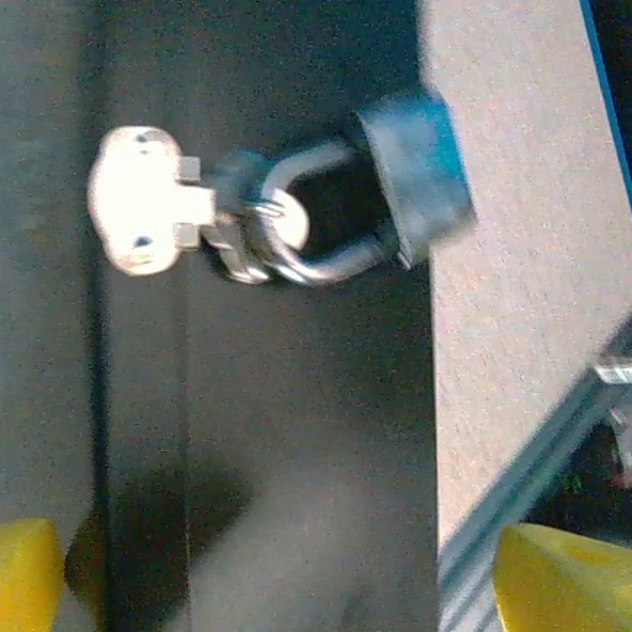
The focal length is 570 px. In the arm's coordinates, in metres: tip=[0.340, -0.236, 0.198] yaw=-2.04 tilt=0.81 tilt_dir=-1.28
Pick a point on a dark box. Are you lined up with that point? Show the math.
Dark box: at (283, 476)
Where the gripper would land if it went straight down: (224, 531)
Gap right in the picture ~ 0.014 m
Gap up in the picture ~ 0.008 m
Picture right, in the arm's axes = (cos(yaw), sin(yaw)) = (cos(-2.04), sin(-2.04)) = (-0.452, -0.892)
Picture up, in the arm's axes = (-sin(yaw), cos(yaw)) = (0.892, -0.452)
Move = gap right * picture right + gap up * picture up = 0.014 * (-0.452, -0.892) + 0.008 * (0.892, -0.452) = (0.001, -0.016) m
Target = tip + move = (0.340, -0.236) + (0.001, -0.016) = (0.341, -0.252) m
Distance to move = sqrt(0.001**2 + (-0.016)**2) = 0.016 m
Lined up (within 0.02 m)? 0.016 < 0.02, so yes
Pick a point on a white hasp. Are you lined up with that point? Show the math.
White hasp: at (144, 200)
Where the gripper would land if it went straight down: (224, 531)
Gap right in the picture ~ -0.019 m
Gap up in the picture ~ 0.058 m
Picture right, in the arm's axes = (cos(yaw), sin(yaw)) = (cos(-2.04), sin(-2.04)) = (-0.452, -0.892)
Picture up, in the arm's axes = (-sin(yaw), cos(yaw)) = (0.892, -0.452)
Move = gap right * picture right + gap up * picture up = -0.019 * (-0.452, -0.892) + 0.058 * (0.892, -0.452) = (0.060, -0.009) m
Target = tip + move = (0.340, -0.236) + (0.060, -0.009) = (0.400, -0.245) m
Distance to move = sqrt(0.060**2 + (-0.009)**2) = 0.061 m
Lined up (within 0.02 m)? 0.061 >= 0.02, so no
